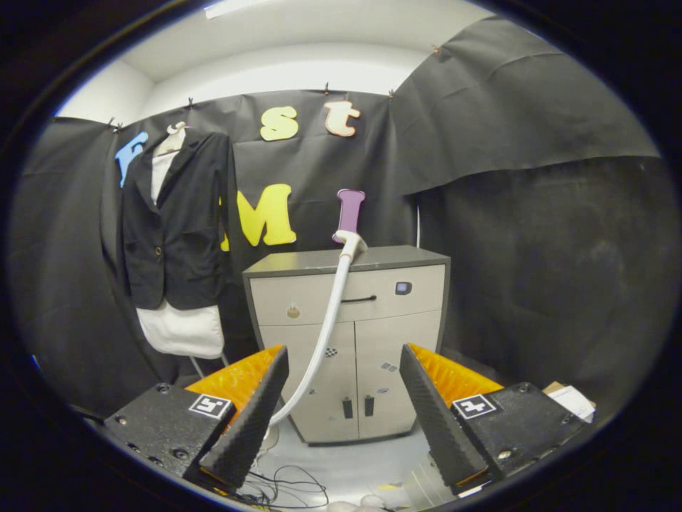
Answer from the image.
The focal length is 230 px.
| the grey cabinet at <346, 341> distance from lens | 22 in |
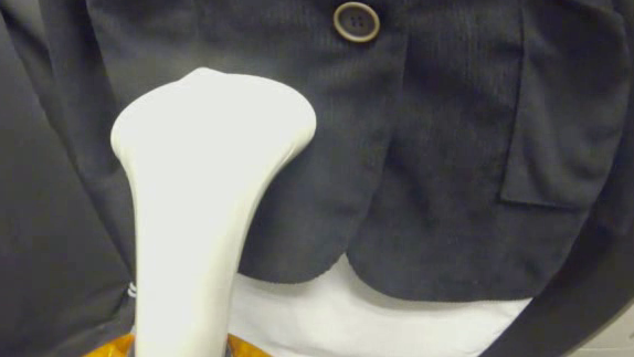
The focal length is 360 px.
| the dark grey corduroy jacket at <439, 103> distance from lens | 7 in |
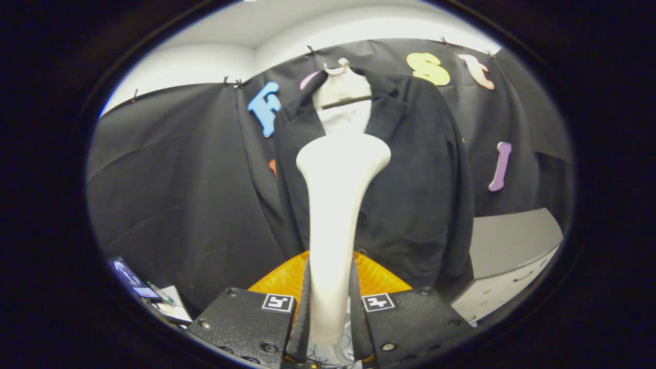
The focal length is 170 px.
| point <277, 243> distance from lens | 39 in |
